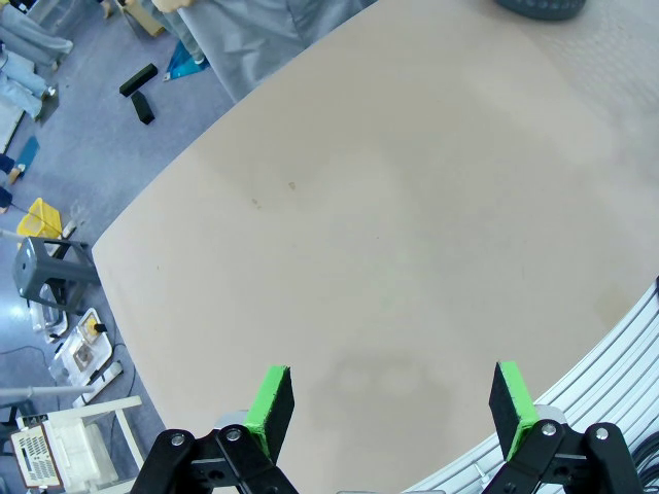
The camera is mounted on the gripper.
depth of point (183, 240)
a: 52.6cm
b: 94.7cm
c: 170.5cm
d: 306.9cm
a
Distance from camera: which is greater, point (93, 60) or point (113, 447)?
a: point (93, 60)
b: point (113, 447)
a
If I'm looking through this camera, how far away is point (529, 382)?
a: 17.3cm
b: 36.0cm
b
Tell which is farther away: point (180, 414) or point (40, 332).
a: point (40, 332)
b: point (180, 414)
a
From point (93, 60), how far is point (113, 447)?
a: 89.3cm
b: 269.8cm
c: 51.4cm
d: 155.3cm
b
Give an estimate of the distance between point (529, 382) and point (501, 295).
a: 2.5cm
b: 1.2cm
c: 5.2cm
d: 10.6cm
d
